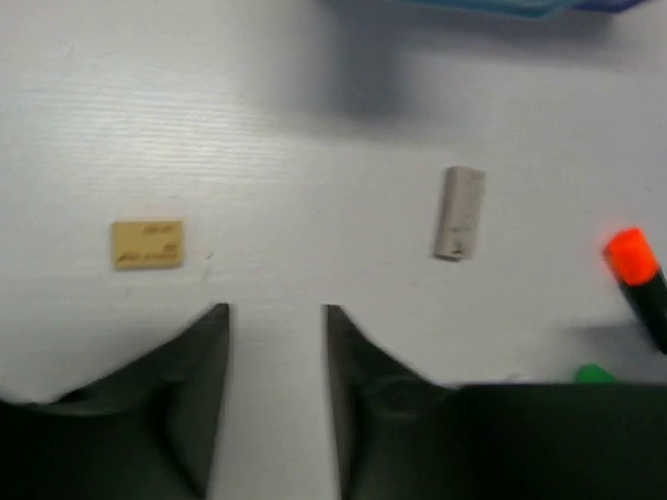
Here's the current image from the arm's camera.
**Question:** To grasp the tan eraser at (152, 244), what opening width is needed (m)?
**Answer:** 0.023m

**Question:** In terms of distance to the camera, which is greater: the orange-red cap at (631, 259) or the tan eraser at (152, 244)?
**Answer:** the orange-red cap

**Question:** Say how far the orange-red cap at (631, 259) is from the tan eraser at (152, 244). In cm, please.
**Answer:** 31.9cm

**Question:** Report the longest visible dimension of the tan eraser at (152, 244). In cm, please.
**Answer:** 3.3cm

